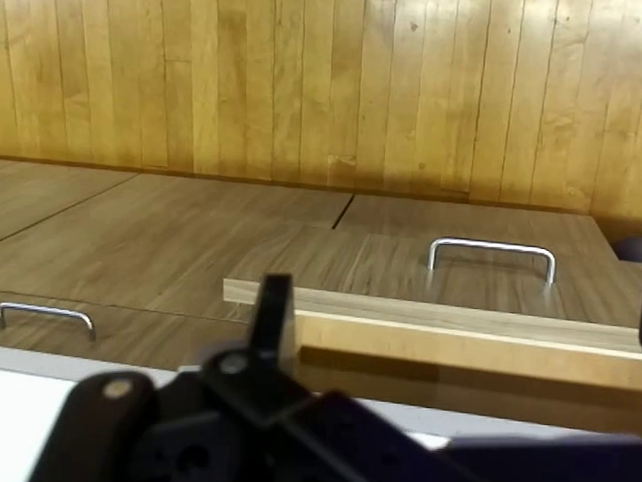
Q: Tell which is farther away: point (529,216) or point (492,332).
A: Point (529,216).
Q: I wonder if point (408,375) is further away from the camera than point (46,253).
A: No.
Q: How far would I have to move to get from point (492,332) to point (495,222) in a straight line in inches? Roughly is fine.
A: 23 inches.
